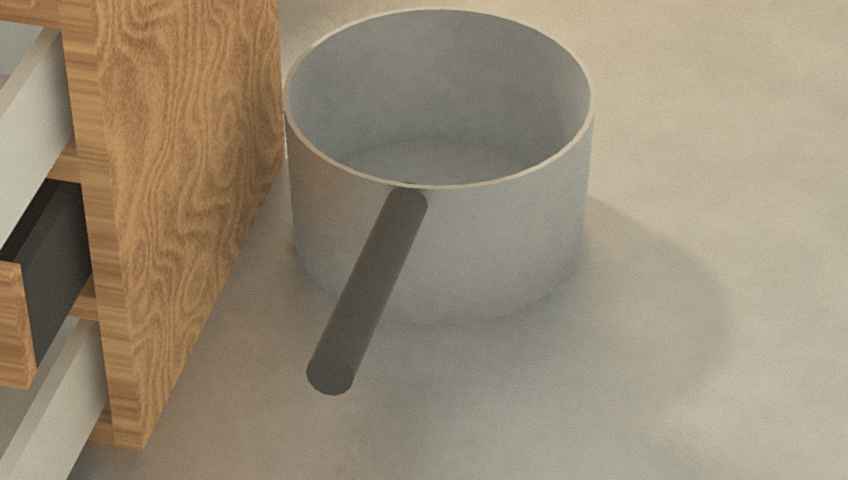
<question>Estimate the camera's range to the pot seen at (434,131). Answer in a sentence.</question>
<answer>The z-distance from the camera to the pot seen at (434,131) is 1.265 m.</answer>
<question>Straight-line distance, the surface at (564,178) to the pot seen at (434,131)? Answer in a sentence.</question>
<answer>The segment joining the surface at (564,178) and the pot seen at (434,131) has a length of 0.163 m.</answer>
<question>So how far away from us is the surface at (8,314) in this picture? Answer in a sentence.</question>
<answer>The estimated depth of the surface at (8,314) from the camera is 0.933 m.</answer>
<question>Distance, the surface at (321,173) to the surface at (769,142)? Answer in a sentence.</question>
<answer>The Euclidean distance from the surface at (321,173) to the surface at (769,142) measures 0.307 m.</answer>
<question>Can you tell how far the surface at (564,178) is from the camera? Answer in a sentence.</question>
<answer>The distance between the lens and the surface at (564,178) is 1.120 m.</answer>
